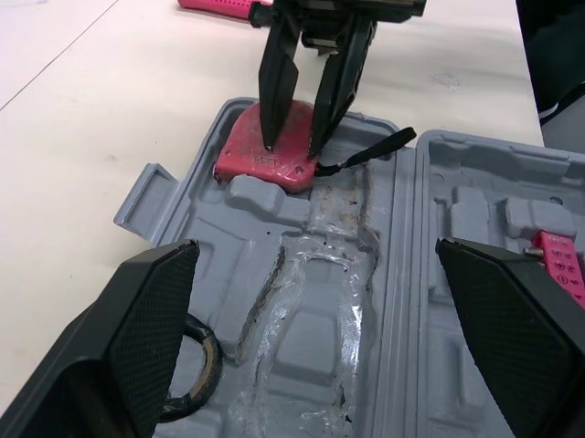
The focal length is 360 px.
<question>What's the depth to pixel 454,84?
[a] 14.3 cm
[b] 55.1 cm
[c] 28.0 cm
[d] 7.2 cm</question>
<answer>[c]</answer>
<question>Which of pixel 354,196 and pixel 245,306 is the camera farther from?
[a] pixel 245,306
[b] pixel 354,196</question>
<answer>[b]</answer>
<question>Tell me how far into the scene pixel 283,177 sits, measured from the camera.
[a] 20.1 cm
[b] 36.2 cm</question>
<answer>[a]</answer>
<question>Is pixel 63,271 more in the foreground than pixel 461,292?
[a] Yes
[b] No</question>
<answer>[b]</answer>
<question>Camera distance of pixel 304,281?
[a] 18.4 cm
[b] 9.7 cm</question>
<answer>[a]</answer>
